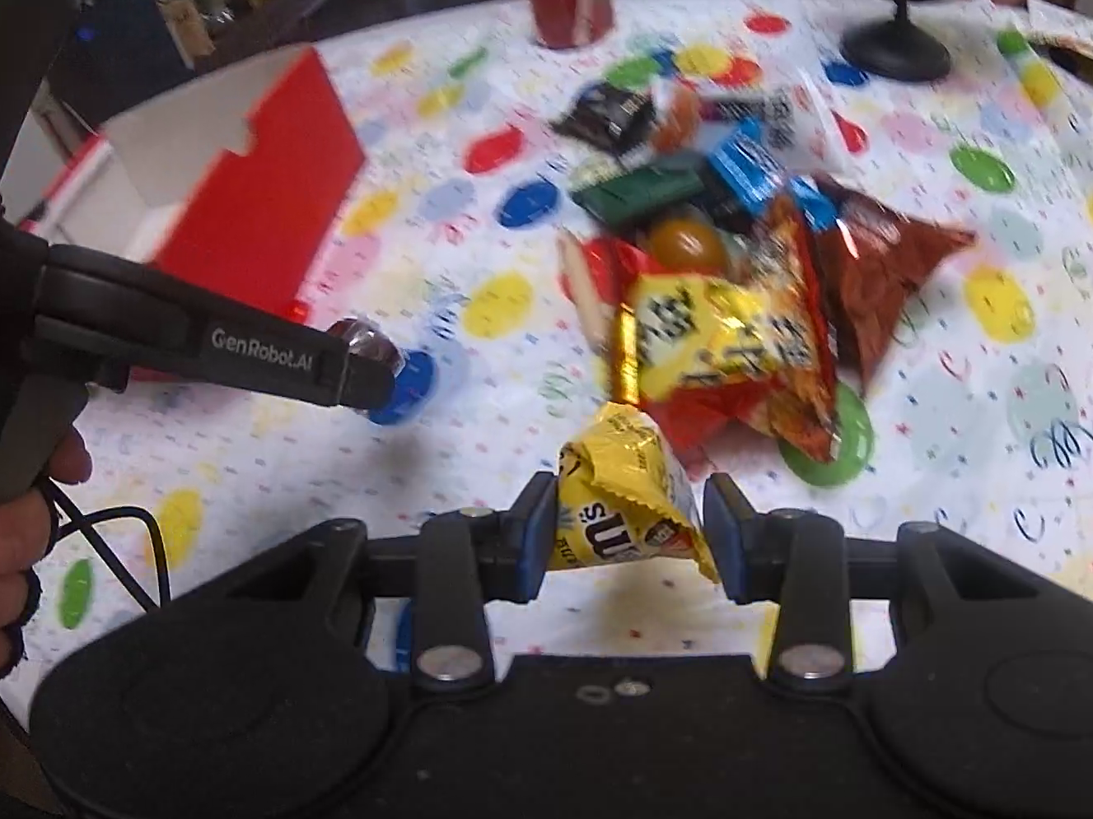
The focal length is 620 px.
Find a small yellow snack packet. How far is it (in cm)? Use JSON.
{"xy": [633, 497], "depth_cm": 12.4}
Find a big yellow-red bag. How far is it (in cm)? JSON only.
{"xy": [729, 333], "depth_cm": 21.6}
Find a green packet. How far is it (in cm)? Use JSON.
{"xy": [643, 191], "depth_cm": 30.1}
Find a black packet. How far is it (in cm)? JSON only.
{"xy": [604, 113], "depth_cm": 38.0}
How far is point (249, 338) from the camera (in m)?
0.116
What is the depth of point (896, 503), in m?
0.229
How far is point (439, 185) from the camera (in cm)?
39.2
